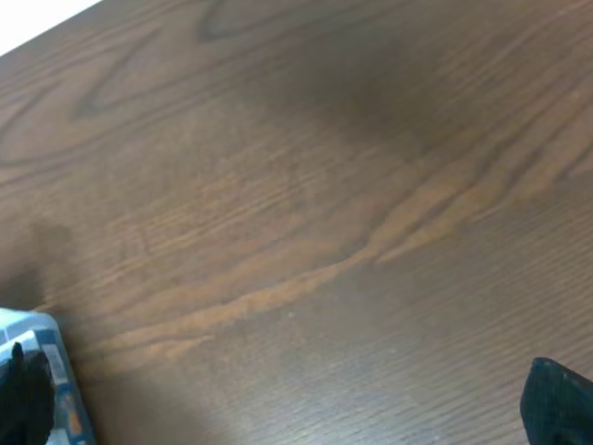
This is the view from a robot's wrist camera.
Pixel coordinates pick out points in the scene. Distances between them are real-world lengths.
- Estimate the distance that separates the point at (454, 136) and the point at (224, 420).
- 28.2cm
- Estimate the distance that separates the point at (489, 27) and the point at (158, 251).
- 32.8cm
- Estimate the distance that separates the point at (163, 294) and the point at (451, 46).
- 31.2cm
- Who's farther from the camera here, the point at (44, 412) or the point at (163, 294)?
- the point at (163, 294)
